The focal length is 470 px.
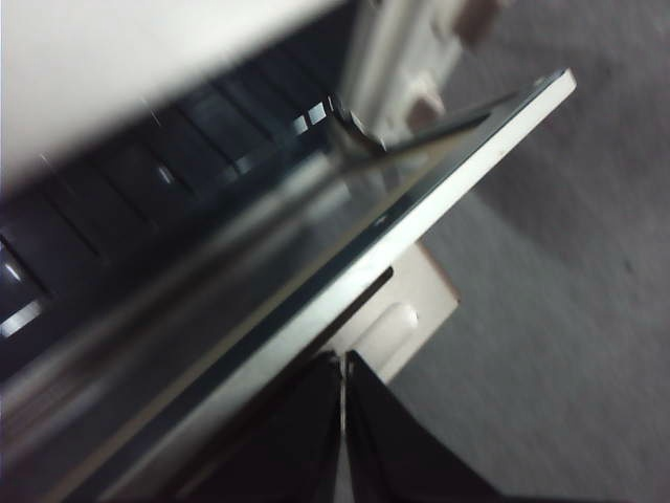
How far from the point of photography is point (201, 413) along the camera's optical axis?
0.086m

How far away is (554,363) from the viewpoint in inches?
12.64

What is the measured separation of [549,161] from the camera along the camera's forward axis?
382mm

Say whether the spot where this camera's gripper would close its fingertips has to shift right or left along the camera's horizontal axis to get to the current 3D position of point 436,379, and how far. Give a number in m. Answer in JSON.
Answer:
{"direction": "right", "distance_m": 0.060}

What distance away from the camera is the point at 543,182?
0.373 metres

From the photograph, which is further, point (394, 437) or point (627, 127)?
point (627, 127)

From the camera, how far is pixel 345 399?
0.327 feet

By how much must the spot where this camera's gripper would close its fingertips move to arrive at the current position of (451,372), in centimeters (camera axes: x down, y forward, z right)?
(5.1, 17.5, 7.0)

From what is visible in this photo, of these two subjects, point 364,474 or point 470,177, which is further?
point 470,177

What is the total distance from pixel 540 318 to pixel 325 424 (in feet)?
0.934

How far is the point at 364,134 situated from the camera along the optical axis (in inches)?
10.75

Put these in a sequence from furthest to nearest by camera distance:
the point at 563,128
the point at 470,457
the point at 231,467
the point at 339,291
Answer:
the point at 563,128
the point at 470,457
the point at 339,291
the point at 231,467

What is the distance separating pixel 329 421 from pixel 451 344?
0.242m

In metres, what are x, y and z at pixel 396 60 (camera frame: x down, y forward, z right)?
(-0.086, 0.213, 0.024)

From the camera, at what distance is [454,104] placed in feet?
1.276

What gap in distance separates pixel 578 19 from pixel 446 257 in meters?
0.290

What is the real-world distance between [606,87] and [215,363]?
44.8 cm

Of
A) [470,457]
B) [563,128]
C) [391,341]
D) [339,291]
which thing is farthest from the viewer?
[563,128]

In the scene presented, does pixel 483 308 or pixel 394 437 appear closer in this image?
pixel 394 437

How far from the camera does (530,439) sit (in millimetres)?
301

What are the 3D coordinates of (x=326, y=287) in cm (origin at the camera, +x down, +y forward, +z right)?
(0.7, 9.6, -0.3)

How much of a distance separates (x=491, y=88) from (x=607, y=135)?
10.5 cm

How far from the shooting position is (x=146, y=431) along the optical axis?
0.086 metres

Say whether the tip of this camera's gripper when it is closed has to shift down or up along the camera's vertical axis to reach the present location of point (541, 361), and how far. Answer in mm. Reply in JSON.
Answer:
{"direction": "down", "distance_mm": 46}

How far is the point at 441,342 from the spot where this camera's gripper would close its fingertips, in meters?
0.195

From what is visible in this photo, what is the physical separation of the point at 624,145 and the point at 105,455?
438 mm

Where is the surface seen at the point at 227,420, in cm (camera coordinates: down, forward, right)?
(3.2, 9.0, -2.2)
